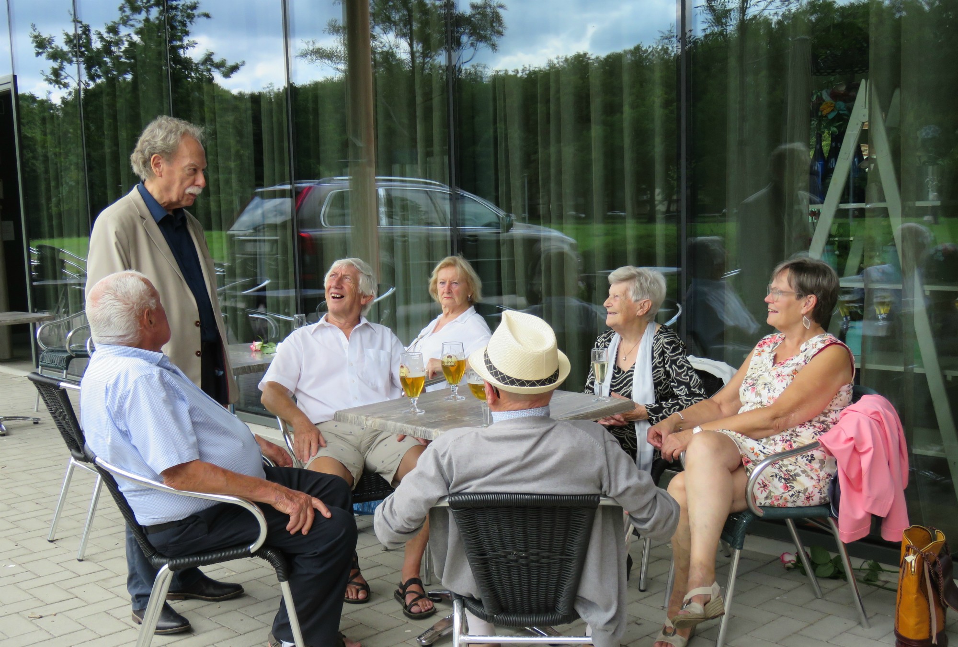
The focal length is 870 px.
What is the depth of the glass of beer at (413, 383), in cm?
315.8
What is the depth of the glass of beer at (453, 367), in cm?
325.6
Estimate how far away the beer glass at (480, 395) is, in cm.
295.9
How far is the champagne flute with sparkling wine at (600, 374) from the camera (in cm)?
323.2
